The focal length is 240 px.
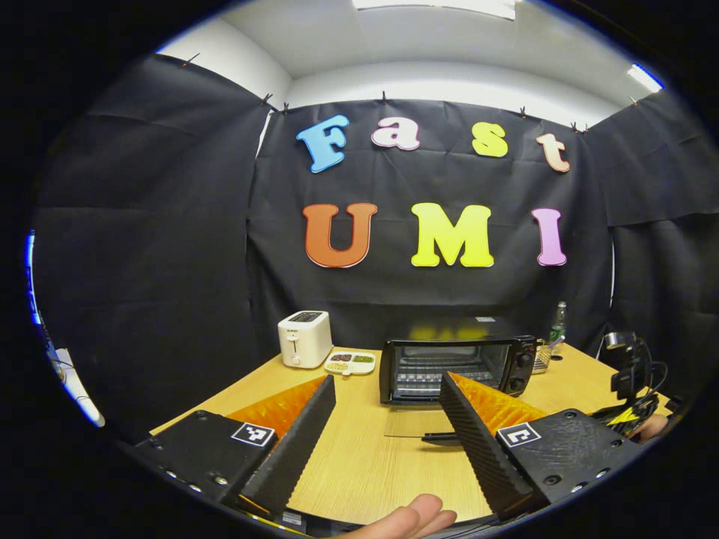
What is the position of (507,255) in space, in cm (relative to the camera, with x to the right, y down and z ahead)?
(57.1, -6.5, 80.2)

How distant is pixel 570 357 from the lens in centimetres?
49.3

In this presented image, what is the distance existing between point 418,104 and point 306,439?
1320 mm

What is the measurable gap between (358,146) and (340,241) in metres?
0.491

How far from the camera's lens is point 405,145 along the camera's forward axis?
0.894 metres

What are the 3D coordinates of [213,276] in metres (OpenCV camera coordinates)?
(-0.547, 0.026, 0.769)

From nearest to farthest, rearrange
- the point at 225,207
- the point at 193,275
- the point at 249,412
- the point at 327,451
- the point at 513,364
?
the point at 249,412, the point at 327,451, the point at 513,364, the point at 193,275, the point at 225,207

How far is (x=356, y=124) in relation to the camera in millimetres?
925

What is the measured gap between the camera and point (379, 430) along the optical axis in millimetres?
347

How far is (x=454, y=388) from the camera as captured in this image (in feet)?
0.371

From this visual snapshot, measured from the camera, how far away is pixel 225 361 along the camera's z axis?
77.3cm

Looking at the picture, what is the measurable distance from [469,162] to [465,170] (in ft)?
0.167

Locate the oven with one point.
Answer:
(455,359)

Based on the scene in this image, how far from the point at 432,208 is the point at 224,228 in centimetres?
81.3

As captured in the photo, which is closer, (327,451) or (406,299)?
(327,451)

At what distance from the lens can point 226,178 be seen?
2.606ft

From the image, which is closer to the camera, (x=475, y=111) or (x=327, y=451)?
(x=327, y=451)

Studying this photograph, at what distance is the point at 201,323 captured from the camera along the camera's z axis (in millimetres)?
707
